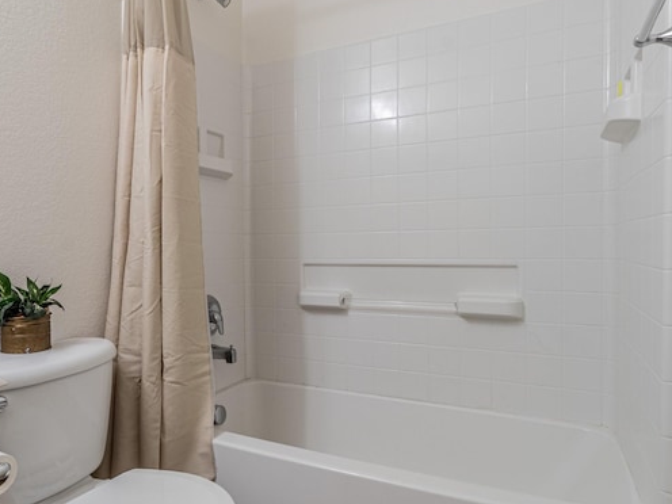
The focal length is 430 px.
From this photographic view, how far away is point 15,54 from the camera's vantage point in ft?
4.18

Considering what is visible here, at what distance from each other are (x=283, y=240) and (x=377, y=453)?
101 centimetres

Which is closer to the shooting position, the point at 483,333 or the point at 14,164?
the point at 14,164

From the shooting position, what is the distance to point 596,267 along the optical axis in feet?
4.73

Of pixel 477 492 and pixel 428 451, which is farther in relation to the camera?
pixel 428 451

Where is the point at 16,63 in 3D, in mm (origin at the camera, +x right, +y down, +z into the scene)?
(-877, -523, 1278)

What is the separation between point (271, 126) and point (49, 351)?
1299 mm

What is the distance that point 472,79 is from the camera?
1631 mm

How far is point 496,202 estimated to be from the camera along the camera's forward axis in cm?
159

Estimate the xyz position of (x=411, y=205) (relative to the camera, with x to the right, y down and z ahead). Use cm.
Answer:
(31, -19, 176)

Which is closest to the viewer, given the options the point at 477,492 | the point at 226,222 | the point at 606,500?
the point at 477,492

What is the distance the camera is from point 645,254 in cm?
101

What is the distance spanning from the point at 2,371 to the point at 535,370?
5.16 ft

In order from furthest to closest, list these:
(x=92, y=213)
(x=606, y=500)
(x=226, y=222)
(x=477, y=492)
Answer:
(x=226, y=222) > (x=92, y=213) > (x=606, y=500) > (x=477, y=492)

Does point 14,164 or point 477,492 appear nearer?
point 477,492

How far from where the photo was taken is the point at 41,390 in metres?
1.09

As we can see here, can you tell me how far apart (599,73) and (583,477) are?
1.36m

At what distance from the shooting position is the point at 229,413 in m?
1.91

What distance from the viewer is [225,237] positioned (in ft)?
6.64

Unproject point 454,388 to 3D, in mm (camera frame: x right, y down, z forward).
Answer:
(471, 537, 1682)

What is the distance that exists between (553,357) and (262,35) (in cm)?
189

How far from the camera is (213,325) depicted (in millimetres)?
1809

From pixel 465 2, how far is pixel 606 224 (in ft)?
3.28
